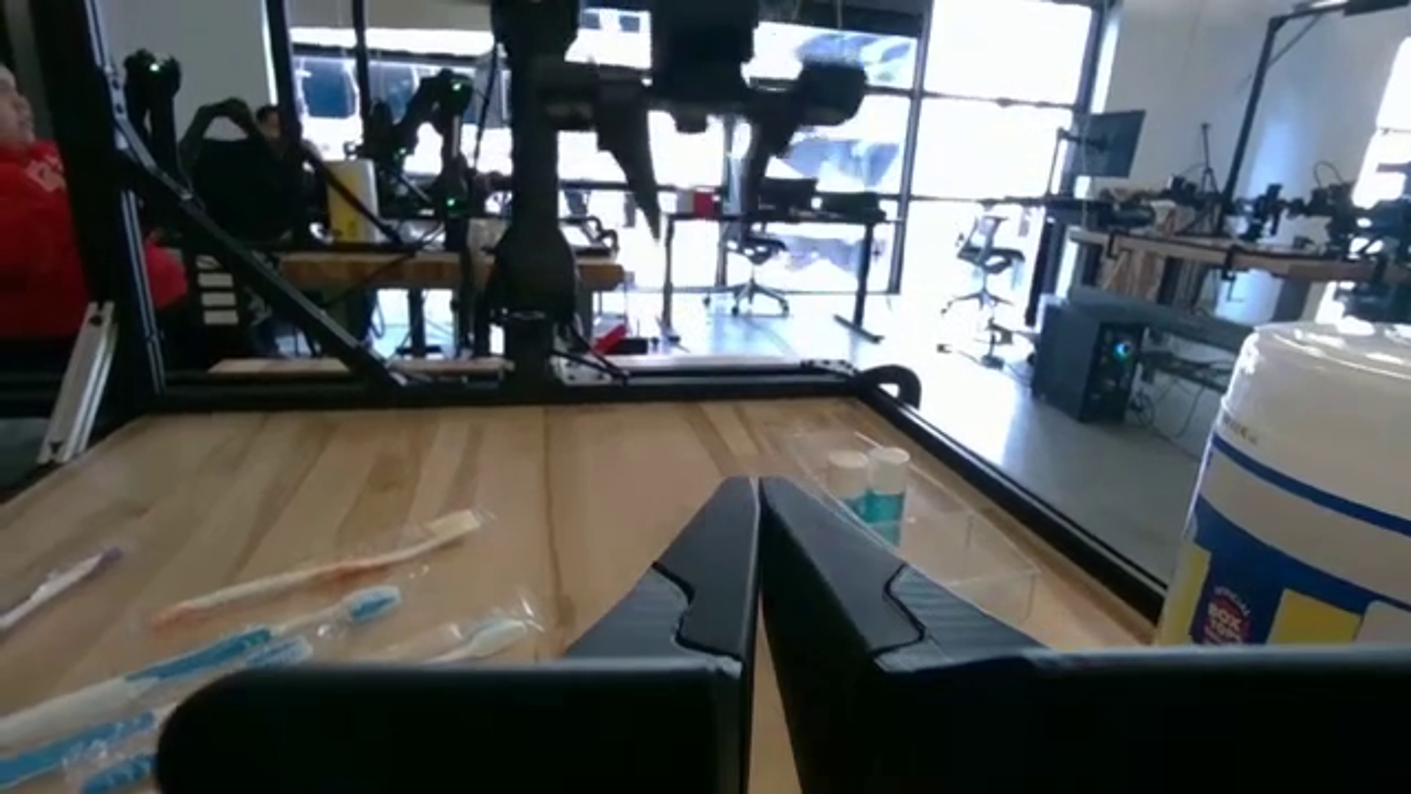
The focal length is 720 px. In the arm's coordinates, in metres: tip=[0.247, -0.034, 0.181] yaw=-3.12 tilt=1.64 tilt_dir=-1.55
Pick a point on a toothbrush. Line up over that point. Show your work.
Toothbrush: at (80, 706)
Where the gripper would land: below the picture
Gap right in the picture ~ -0.281 m
Gap up in the picture ~ 0.159 m
Picture right, in the arm's axes = (cos(yaw), sin(yaw)) = (cos(-3.12), sin(-3.12)) = (-1.000, -0.022)
Picture up, in the arm's axes = (-sin(yaw), cos(yaw)) = (0.022, -1.000)
Move = gap right * picture right + gap up * picture up = -0.281 * (-1.000, -0.022) + 0.159 * (0.022, -1.000) = (0.284, -0.153) m
Target = tip + move = (0.247, -0.034) + (0.284, -0.153) = (0.531, -0.187) m
Distance to move = sqrt(0.284**2 + (-0.153)**2) = 0.323 m
Already lined up (within 0.02 m)? 0.323 >= 0.02, so no
